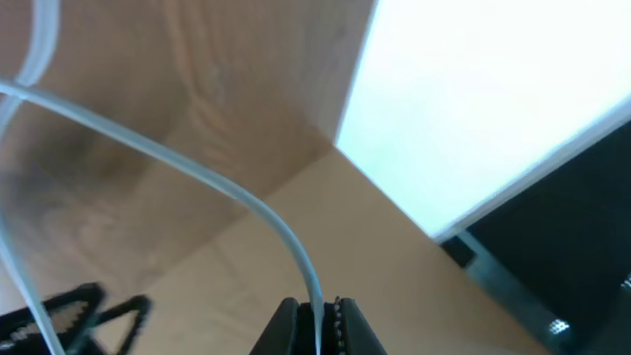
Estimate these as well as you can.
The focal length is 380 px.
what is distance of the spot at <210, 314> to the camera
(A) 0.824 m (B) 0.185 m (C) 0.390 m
(A) 0.824 m
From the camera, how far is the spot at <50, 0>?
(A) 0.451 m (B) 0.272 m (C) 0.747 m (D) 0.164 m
(B) 0.272 m
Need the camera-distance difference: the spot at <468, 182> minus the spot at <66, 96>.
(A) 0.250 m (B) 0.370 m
(B) 0.370 m
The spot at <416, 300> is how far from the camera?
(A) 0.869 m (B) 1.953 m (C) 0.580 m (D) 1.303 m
(A) 0.869 m
